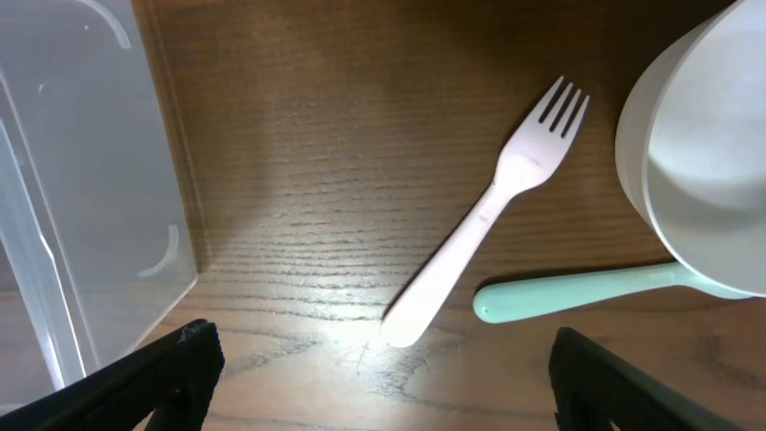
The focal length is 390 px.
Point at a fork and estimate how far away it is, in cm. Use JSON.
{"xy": [539, 144], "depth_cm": 17.6}
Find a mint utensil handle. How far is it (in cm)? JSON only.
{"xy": [511, 301], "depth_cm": 20.4}
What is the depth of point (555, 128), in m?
0.176
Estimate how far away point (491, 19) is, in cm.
17.3
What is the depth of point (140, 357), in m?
0.071
